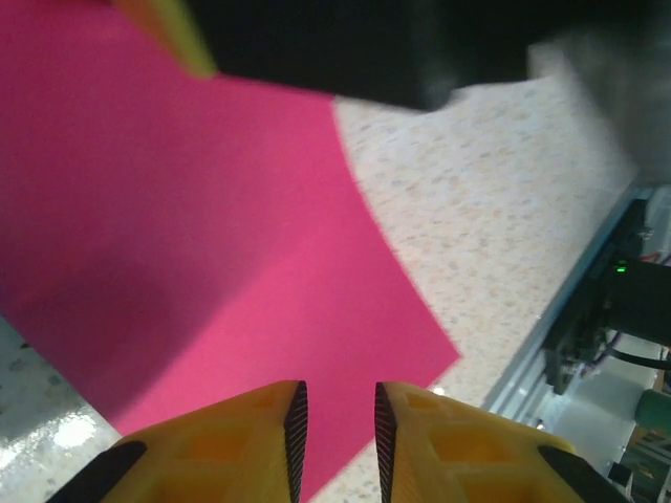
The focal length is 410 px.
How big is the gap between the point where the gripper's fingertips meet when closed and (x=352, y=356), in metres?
0.062

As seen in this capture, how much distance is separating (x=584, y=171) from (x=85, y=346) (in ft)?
0.996

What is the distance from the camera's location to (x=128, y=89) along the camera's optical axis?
8.5cm

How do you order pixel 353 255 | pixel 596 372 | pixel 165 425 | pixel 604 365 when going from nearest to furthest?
pixel 165 425 → pixel 353 255 → pixel 596 372 → pixel 604 365

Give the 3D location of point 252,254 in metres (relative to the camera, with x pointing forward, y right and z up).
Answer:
(0.114, -0.023, -0.001)

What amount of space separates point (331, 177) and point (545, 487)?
9.7cm

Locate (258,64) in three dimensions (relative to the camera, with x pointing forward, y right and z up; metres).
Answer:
(0.058, -0.011, 0.026)

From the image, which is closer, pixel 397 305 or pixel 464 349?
pixel 397 305

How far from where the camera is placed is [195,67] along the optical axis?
0.060 metres

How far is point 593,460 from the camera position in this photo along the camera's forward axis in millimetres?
543

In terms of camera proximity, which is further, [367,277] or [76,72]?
[367,277]

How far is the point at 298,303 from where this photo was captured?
0.130 metres

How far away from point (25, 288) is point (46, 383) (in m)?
0.022

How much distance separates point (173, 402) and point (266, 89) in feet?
0.283

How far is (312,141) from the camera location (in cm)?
12.0

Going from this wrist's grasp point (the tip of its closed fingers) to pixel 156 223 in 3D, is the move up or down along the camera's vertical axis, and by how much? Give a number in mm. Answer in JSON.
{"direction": "up", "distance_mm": 41}

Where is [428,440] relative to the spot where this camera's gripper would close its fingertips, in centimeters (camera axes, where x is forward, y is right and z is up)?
(-2.7, 1.4, 0.3)

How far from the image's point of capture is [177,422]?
6.9 centimetres

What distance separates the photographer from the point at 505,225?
0.216 m

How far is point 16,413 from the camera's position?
0.084 m

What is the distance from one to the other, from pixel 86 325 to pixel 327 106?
85mm

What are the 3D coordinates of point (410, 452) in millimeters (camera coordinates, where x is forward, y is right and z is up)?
(60, 11, -30)

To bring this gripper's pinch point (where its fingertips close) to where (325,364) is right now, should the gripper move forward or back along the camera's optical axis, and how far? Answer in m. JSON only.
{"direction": "forward", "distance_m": 0.052}

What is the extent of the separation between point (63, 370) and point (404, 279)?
11.7 centimetres

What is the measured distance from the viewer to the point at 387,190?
14.6cm

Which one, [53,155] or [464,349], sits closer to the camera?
[53,155]

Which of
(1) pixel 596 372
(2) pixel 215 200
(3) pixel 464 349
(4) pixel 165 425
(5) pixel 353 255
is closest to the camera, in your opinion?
(4) pixel 165 425
